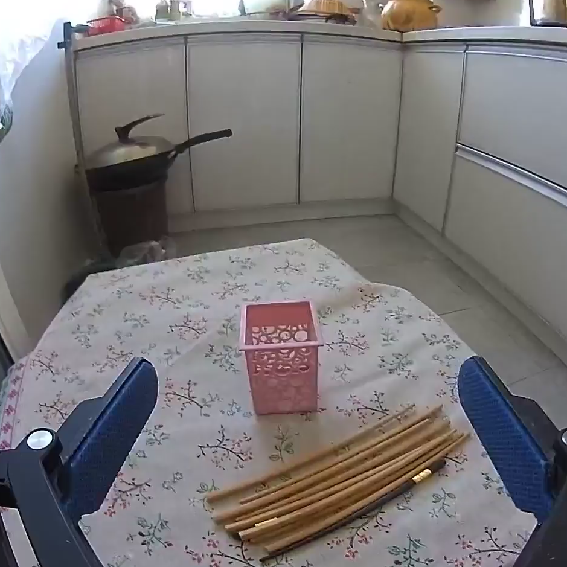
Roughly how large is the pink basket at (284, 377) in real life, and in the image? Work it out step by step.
Real size ≈ 12.1 cm
Edge pixels: (278, 302), (284, 412)
Size in pixels = sqrt((284 - 278)^2 + (412 - 302)^2) = 110 px
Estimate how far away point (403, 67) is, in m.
1.304
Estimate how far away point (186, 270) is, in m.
0.624
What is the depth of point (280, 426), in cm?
36.7
